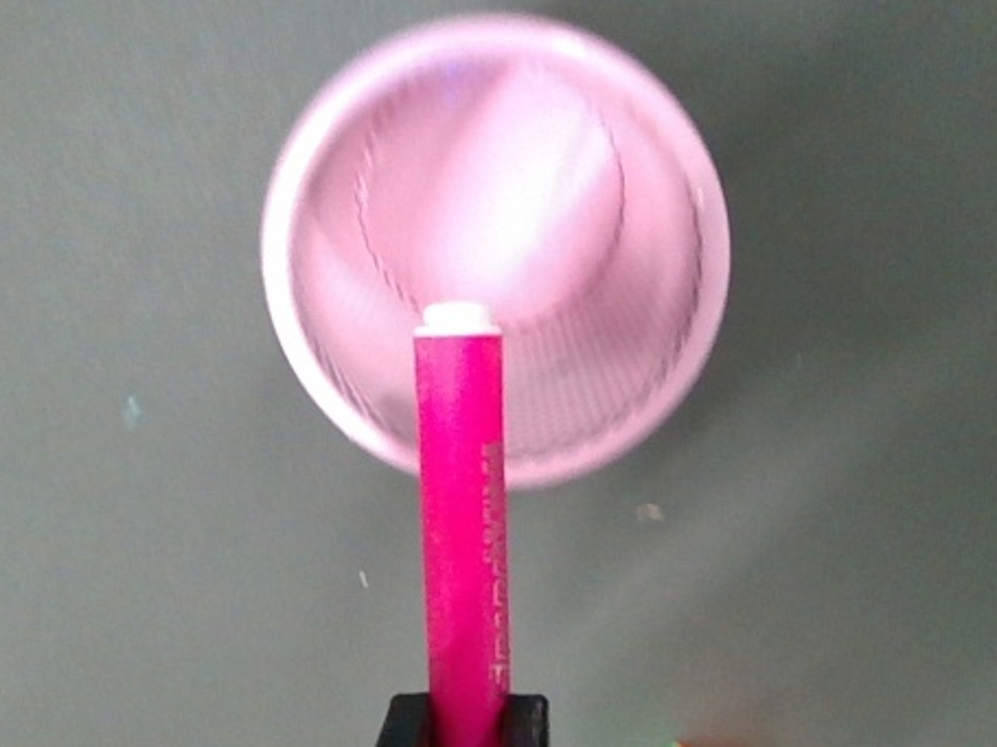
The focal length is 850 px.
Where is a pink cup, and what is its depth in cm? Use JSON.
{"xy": [500, 165], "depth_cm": 23.6}
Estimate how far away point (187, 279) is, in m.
0.253
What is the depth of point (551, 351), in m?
0.231
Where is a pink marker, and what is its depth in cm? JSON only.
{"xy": [456, 342], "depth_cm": 13.6}
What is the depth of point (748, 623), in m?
0.321
